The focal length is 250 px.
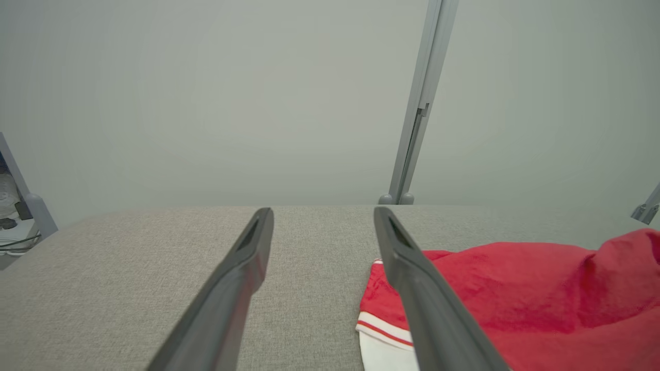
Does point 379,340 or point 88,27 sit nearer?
point 379,340

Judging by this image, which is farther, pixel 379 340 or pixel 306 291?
pixel 306 291

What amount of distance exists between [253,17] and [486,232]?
598 millimetres

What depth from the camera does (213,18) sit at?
1.653 feet

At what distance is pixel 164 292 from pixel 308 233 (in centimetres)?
17.2

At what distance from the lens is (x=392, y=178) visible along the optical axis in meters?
0.729

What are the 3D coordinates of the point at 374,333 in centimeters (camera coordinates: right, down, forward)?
(3.6, 11.3, 20.9)

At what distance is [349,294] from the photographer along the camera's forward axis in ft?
0.826

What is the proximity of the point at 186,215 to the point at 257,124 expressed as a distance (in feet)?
1.046

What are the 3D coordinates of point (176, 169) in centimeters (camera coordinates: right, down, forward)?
(-39.6, -7.3, 64.0)

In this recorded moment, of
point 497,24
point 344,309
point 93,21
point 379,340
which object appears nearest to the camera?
point 379,340

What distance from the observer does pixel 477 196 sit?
2.632ft

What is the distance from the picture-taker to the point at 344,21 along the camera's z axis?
53.6 cm

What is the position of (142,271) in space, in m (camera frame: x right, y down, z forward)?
(-0.202, 0.079, 0.264)

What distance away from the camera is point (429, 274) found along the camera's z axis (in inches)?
2.85

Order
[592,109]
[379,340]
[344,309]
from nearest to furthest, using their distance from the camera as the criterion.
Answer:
[379,340] → [344,309] → [592,109]

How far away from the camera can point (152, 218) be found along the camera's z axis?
0.361m

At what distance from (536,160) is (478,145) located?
22.0 cm

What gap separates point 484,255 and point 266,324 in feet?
0.717

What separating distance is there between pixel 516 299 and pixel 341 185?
1.754 ft

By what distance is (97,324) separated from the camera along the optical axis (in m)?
0.207

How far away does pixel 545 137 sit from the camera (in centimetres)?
72.5

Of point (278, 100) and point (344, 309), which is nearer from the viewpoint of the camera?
point (344, 309)
